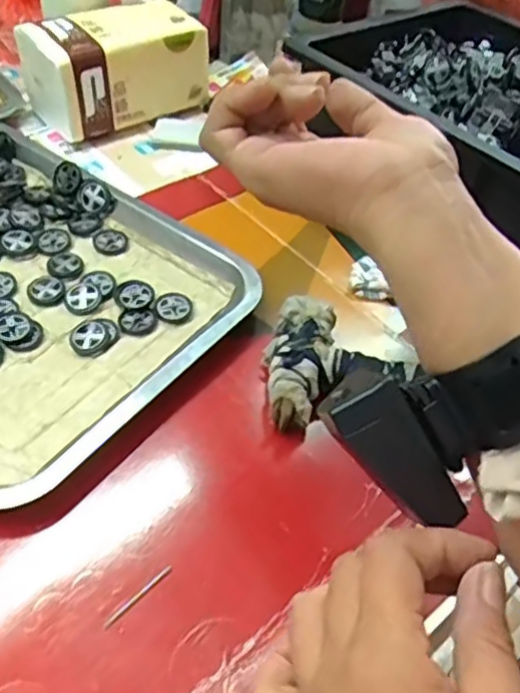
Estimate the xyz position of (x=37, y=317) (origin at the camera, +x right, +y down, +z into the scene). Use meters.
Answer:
(-0.160, -0.021, 0.487)

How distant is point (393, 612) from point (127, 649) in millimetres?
165

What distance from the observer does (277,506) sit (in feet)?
1.321

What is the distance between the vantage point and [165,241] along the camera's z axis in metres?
0.541

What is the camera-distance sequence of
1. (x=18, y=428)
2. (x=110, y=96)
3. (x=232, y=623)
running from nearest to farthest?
(x=232, y=623) → (x=18, y=428) → (x=110, y=96)

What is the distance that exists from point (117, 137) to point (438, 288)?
0.477m

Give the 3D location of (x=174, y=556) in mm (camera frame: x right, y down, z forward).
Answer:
(-47, 116, 380)

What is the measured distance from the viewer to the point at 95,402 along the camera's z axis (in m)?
0.440

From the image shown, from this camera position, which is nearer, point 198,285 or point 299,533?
point 299,533

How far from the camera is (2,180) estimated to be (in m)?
0.579

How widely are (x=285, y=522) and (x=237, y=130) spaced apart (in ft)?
0.721

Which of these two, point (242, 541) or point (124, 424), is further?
point (124, 424)

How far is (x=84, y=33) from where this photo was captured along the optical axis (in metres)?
0.601

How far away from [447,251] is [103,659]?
256 mm

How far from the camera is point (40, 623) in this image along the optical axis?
35.0 centimetres

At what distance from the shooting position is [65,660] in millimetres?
339

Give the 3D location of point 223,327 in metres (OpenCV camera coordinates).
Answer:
(-0.025, -0.013, 0.475)

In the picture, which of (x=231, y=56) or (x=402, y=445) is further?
(x=231, y=56)

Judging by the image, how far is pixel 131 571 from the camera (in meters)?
0.373

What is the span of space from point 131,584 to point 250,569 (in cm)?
6.5

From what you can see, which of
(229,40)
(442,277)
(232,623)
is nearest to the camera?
(442,277)

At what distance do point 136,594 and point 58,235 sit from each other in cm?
30.2

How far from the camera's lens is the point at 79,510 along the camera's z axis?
1.299ft
